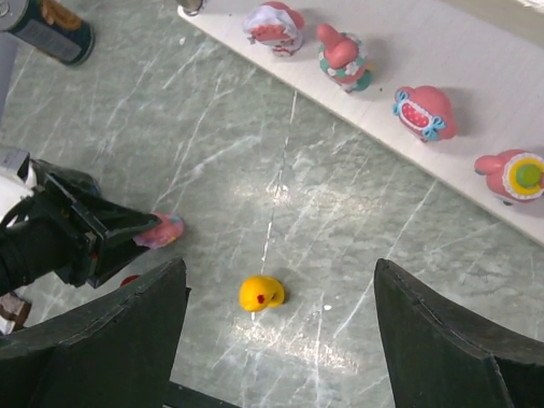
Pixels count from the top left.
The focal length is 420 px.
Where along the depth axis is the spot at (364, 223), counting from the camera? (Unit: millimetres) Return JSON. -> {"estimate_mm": 448}
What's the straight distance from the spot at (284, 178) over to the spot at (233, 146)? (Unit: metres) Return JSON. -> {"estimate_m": 0.080}
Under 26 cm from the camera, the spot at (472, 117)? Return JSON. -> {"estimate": false}
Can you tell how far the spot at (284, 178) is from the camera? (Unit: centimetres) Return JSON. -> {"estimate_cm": 49.3}
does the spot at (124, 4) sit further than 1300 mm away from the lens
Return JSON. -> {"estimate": false}
